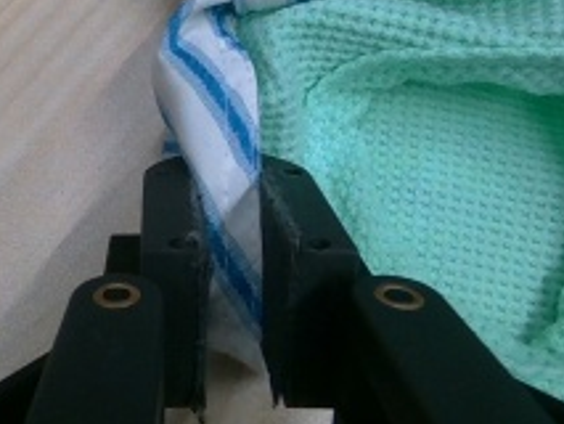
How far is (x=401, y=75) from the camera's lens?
0.340ft

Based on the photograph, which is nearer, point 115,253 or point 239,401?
point 115,253

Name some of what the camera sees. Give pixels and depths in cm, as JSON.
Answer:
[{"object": "green knit", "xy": [456, 117], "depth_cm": 10.8}]

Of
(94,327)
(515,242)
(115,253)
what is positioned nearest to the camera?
(94,327)

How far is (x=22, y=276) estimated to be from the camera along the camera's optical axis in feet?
0.342

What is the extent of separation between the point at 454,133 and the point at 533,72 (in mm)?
16

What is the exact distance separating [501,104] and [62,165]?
0.084m

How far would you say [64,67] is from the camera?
11.9cm

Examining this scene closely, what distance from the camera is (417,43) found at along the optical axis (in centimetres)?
10.0

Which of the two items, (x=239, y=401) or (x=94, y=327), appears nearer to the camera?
(x=94, y=327)

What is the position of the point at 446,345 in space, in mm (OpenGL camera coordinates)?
(17, -14, -66)

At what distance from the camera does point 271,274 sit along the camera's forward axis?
83 mm

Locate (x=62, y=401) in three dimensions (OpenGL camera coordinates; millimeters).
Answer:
(-21, -18, -53)

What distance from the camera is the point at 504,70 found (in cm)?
10.3

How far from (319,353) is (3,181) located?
72 millimetres

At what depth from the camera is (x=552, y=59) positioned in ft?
0.335

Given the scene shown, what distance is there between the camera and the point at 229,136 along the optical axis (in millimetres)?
89
